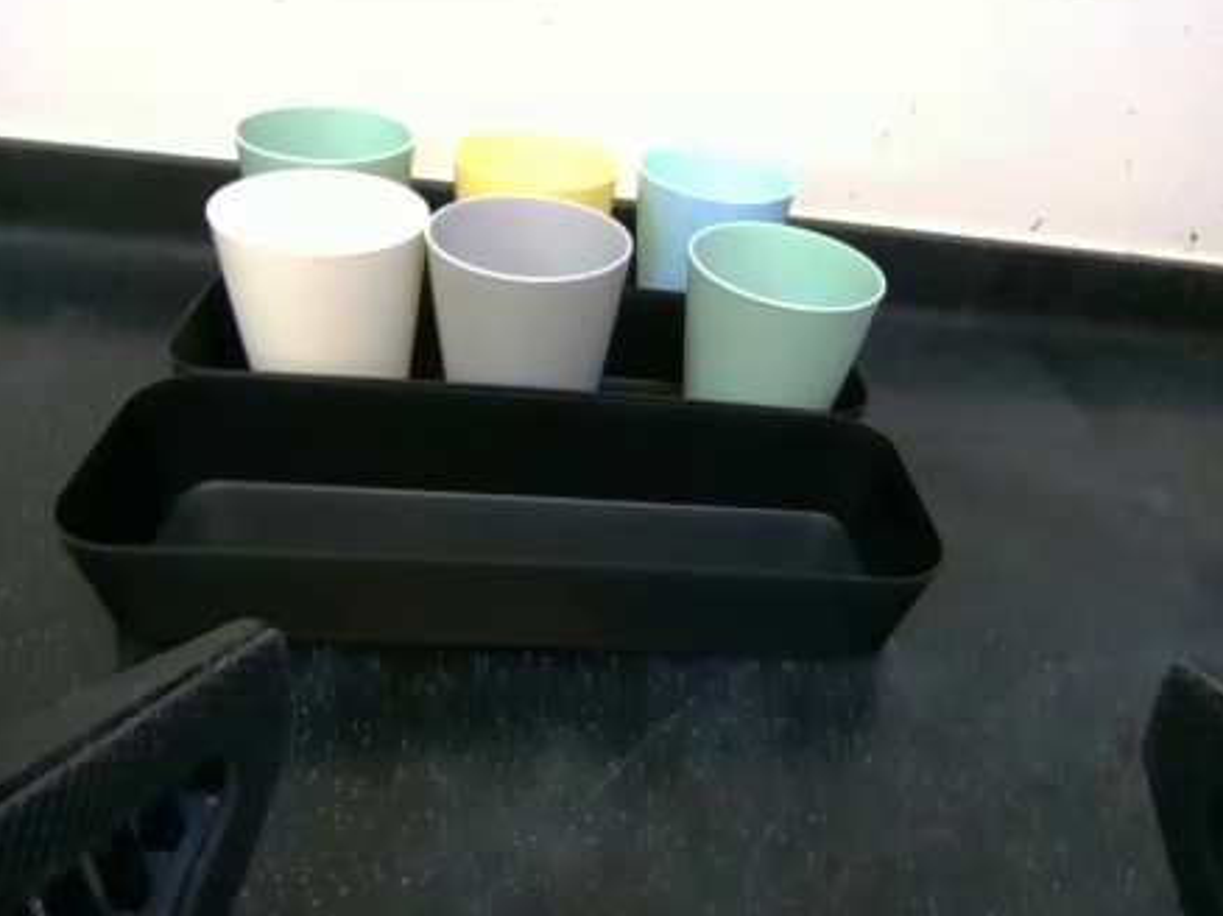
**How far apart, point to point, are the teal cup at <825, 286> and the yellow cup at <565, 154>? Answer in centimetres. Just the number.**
14.2

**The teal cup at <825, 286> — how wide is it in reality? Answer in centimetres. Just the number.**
6.6

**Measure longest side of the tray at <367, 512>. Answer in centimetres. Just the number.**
26.2

